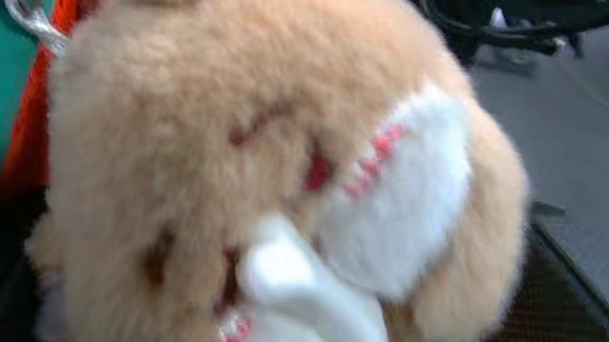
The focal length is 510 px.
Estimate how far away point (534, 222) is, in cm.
7.5
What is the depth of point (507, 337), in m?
0.08
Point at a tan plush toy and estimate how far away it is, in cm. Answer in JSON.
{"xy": [287, 195], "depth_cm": 6.0}
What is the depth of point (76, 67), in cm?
6.3
